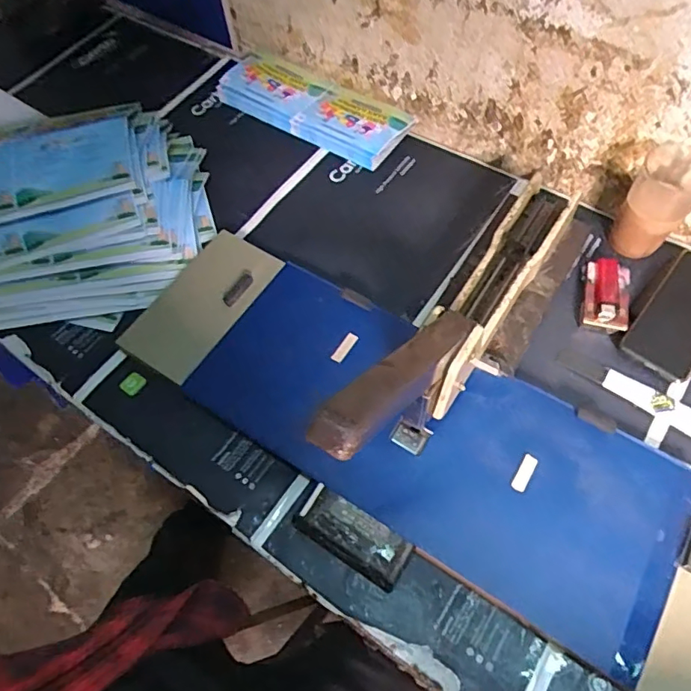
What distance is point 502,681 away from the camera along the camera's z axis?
0.456 m

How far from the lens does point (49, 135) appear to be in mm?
708

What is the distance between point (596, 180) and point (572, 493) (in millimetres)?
436

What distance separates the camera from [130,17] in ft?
3.405

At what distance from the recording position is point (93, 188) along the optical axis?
662 millimetres

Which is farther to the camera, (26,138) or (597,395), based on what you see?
(26,138)

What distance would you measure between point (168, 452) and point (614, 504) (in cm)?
46.2

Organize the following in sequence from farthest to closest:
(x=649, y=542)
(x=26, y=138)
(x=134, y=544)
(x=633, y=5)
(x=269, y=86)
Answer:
(x=134, y=544) > (x=269, y=86) > (x=26, y=138) > (x=633, y=5) > (x=649, y=542)

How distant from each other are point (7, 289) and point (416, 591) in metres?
0.627

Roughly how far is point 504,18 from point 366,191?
0.898 ft

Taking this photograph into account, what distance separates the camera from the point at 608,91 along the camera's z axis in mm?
606

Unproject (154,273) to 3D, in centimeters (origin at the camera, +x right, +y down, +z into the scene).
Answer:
(-25.3, -9.6, 68.1)

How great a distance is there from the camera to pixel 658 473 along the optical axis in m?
0.500

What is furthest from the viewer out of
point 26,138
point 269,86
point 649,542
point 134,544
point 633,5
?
point 134,544

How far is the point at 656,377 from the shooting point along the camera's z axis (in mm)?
576

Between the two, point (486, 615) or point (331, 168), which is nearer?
point (486, 615)

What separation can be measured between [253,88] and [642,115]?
23.12 inches

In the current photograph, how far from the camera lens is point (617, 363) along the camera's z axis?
58.9 centimetres

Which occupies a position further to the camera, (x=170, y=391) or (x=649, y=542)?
(x=170, y=391)

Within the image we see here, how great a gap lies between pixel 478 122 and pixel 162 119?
0.511 metres

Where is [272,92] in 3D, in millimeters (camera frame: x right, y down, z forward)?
(-120, -417, 846)

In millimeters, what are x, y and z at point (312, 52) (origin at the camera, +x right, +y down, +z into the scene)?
(-54, -483, 848)

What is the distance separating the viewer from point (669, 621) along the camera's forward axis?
0.446m
